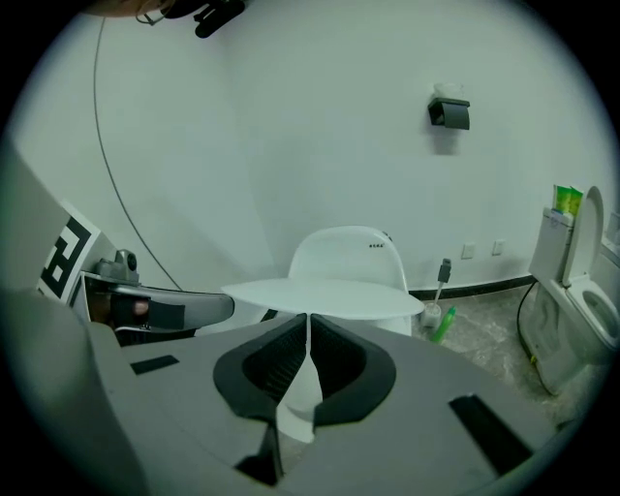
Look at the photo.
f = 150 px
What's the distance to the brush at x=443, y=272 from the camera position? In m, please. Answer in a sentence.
The camera is separated from the brush at x=443, y=272 by 0.536 meters.
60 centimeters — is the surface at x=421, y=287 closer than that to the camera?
no
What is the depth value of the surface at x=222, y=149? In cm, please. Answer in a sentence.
From the lens, the surface at x=222, y=149 is about 63.2 centimeters away.
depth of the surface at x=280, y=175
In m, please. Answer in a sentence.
From where the picture was taken, the surface at x=280, y=175 is about 0.770 meters away.
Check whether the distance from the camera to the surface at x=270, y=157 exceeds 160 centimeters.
no
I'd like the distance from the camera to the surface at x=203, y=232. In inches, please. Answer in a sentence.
Relative to the camera, the surface at x=203, y=232 sits at a depth of 22.1 inches.
